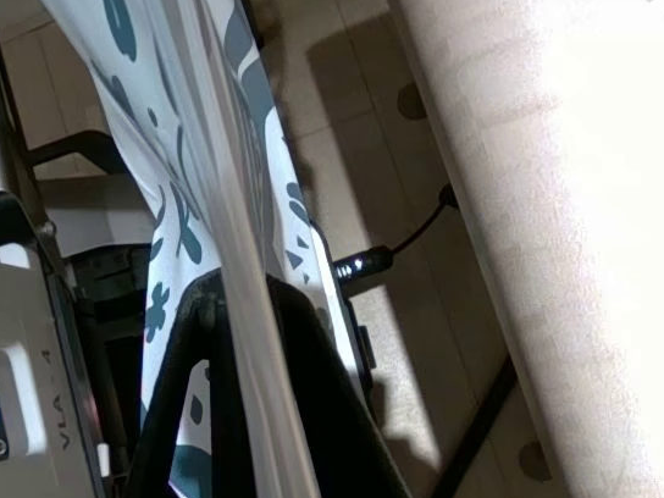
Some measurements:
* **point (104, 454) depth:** 452 millimetres
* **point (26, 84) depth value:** 1103 millimetres
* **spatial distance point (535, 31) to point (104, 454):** 333 millimetres
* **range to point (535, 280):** 260 millimetres
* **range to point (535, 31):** 260 millimetres
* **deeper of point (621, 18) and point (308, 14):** Point (308, 14)
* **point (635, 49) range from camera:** 254 millimetres
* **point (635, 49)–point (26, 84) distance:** 1016 millimetres
